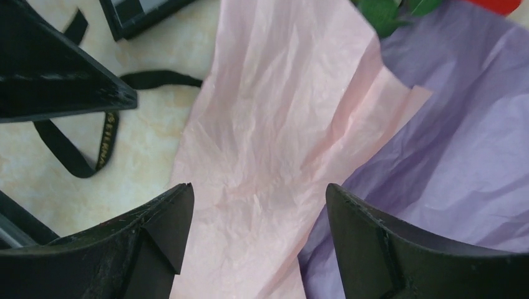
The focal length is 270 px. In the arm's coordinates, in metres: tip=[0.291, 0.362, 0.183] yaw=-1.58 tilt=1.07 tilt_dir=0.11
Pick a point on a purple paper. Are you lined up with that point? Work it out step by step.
Purple paper: at (445, 177)
Where the gripper would land if lowered straight down: (288, 195)
Gap right in the image ~ 0.127 m
Gap up in the image ~ 0.011 m
Image right, in the arm's axes = (cos(yaw), sin(yaw)) = (cos(-1.58), sin(-1.58)) = (-0.009, -1.000)
Image up, in the arm's axes = (-sin(yaw), cos(yaw)) = (1.000, -0.009)
Move = gap right * image right + gap up * image up = 0.127 * (-0.009, -1.000) + 0.011 * (1.000, -0.009) = (0.010, -0.127) m
New position = tip + move = (0.291, 0.362) + (0.010, -0.127) = (0.301, 0.235) m
Length of the move = sqrt(0.010**2 + (-0.127)**2) = 0.127 m
Lined up (within 0.02 m)? 0.127 >= 0.02, so no
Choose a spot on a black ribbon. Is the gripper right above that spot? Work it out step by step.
Black ribbon: at (149, 79)
Where the gripper would land if lowered straight down: (288, 195)
Gap right in the image ~ -0.177 m
Gap up in the image ~ 0.148 m
Image right, in the arm's axes = (cos(yaw), sin(yaw)) = (cos(-1.58), sin(-1.58)) = (-0.009, -1.000)
Image up, in the arm's axes = (-sin(yaw), cos(yaw)) = (1.000, -0.009)
Move = gap right * image right + gap up * image up = -0.177 * (-0.009, -1.000) + 0.148 * (1.000, -0.009) = (0.150, 0.176) m
New position = tip + move = (0.291, 0.362) + (0.150, 0.176) = (0.441, 0.538) m
Length of the move = sqrt(0.150**2 + 0.176**2) = 0.231 m
Lined up (within 0.02 m)? 0.231 >= 0.02, so no
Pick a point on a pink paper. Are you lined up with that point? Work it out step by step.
Pink paper: at (304, 105)
Where the gripper would land if lowered straight down: (288, 195)
Gap right in the image ~ 0.021 m
Gap up in the image ~ 0.086 m
Image right, in the arm's axes = (cos(yaw), sin(yaw)) = (cos(-1.58), sin(-1.58)) = (-0.009, -1.000)
Image up, in the arm's axes = (-sin(yaw), cos(yaw)) = (1.000, -0.009)
Move = gap right * image right + gap up * image up = 0.021 * (-0.009, -1.000) + 0.086 * (1.000, -0.009) = (0.086, -0.022) m
New position = tip + move = (0.291, 0.362) + (0.086, -0.022) = (0.377, 0.340) m
Length of the move = sqrt(0.086**2 + (-0.022)**2) = 0.089 m
Lined up (within 0.02 m)? 0.089 >= 0.02, so no
